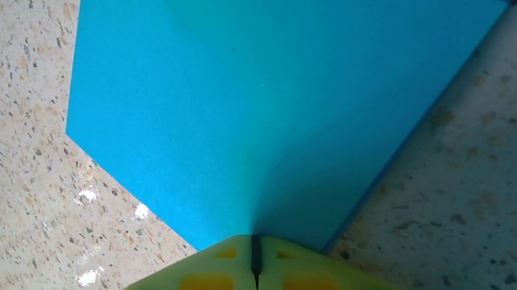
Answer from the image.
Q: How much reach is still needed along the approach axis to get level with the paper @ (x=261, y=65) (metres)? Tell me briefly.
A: About 0.007 metres, forward only.
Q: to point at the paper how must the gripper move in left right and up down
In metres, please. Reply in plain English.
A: 0.000 metres right and 0.049 metres up to line up with the paper.
